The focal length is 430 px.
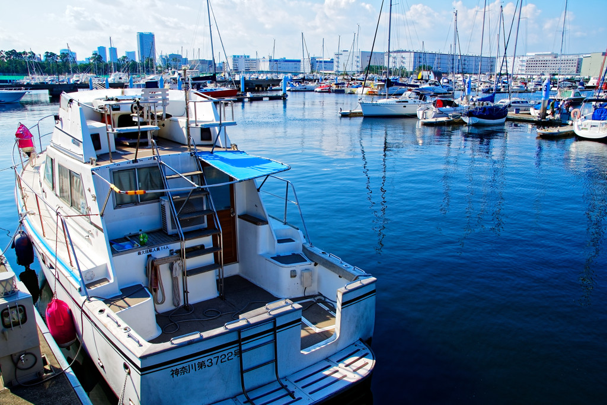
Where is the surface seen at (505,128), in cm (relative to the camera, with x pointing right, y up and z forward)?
(2163, 788, 4572)

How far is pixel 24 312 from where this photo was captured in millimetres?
6441

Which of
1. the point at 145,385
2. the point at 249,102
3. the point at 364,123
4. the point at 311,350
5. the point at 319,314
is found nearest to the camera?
the point at 145,385

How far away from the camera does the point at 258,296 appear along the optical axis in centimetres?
831

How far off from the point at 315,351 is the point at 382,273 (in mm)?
5839

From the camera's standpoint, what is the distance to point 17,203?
42.2 ft

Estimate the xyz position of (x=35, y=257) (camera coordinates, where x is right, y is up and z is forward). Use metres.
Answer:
(-8.20, -1.67, 13.07)

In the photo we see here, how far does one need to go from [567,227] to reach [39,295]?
56.7 ft

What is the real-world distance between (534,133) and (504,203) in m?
28.3

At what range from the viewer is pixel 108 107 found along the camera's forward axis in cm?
855

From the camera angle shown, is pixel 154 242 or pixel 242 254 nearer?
pixel 154 242

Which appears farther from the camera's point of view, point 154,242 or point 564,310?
point 564,310

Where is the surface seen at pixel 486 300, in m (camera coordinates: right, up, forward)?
(4.53, -2.41, 10.52)

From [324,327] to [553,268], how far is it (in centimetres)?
831

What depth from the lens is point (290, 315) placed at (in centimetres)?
613

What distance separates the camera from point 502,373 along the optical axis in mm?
7984

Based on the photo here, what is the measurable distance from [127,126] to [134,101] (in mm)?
783

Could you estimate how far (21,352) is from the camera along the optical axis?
6.48 metres

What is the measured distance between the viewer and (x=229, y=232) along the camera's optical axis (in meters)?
8.84

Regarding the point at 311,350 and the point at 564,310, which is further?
the point at 564,310

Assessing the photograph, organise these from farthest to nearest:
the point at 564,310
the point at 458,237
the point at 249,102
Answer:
the point at 249,102, the point at 458,237, the point at 564,310

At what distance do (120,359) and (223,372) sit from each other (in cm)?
142

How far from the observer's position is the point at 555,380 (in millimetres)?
7809
